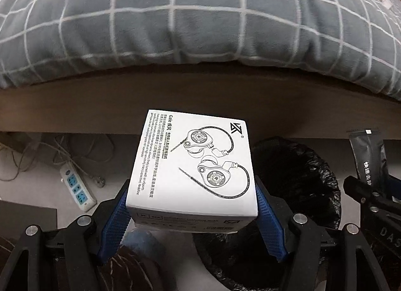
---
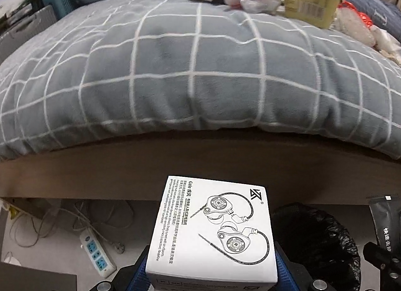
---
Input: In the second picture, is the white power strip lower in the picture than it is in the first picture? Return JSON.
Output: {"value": "yes"}
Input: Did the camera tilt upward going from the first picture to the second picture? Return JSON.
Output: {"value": "yes"}
